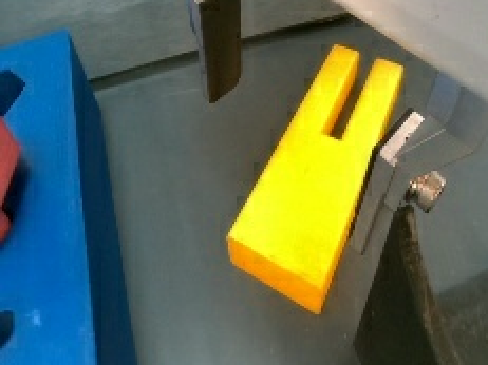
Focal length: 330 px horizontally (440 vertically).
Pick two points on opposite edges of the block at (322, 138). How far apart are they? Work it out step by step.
True size ≈ 14.8 cm
Edge pixels: (270, 283), (354, 51)
Size in pixels = √((354 − 270)² + (283 − 51)²) = 247 px
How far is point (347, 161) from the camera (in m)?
0.188
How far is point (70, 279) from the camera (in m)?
0.124
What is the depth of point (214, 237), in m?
0.192
